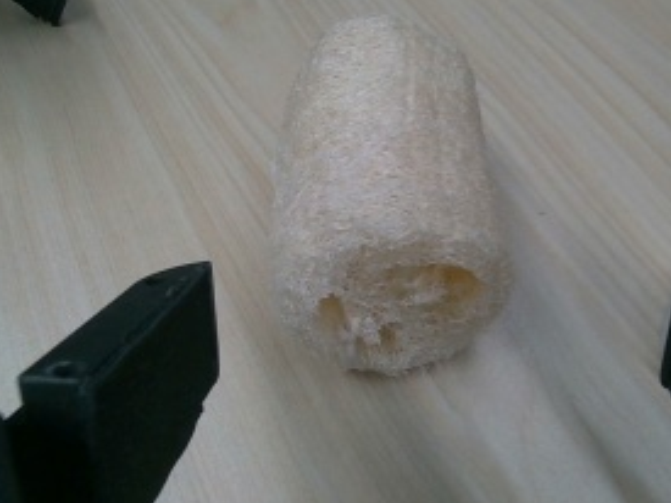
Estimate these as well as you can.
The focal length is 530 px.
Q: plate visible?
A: No.
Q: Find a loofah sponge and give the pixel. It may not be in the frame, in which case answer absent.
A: [391, 189]
